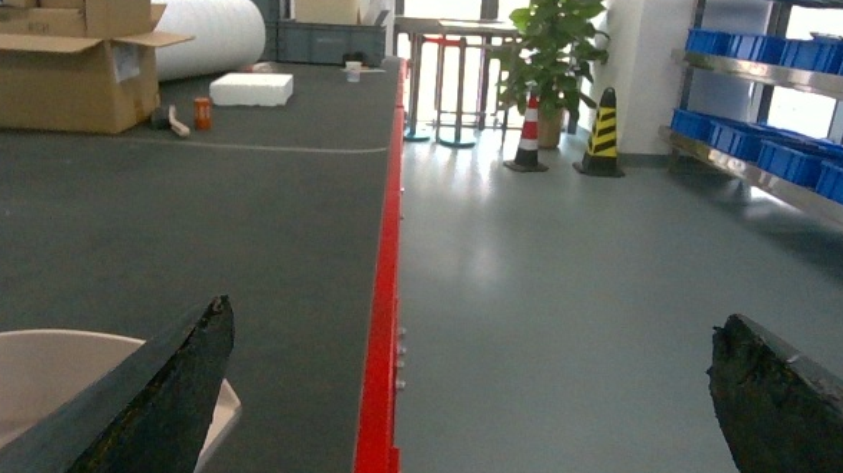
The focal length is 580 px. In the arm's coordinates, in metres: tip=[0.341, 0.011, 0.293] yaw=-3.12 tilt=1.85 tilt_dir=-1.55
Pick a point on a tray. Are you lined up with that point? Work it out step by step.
Tray: pixel (32, 384)
Spot straight below the gripper: below the image
Gap right in the image ≈ -0.229 m
Gap up in the image ≈ 0.206 m
Image right, in the arm's axes = (cos(yaw), sin(yaw)) = (cos(-3.12), sin(-3.12)) = (-1.000, -0.022)
Image up, in the arm's axes = (-sin(yaw), cos(yaw)) = (0.022, -1.000)
Move = gap right × image right + gap up × image up = -0.229 × (-1.000, -0.022) + 0.206 × (0.022, -1.000) = (0.234, -0.201) m
Goal = tip + move = (0.341, 0.011) + (0.234, -0.201) = (0.575, -0.190) m
Length of the move = √(0.234² + (-0.201)²) = 0.308 m
Lined up (within 0.02 m)? 0.308 ≥ 0.02, so no
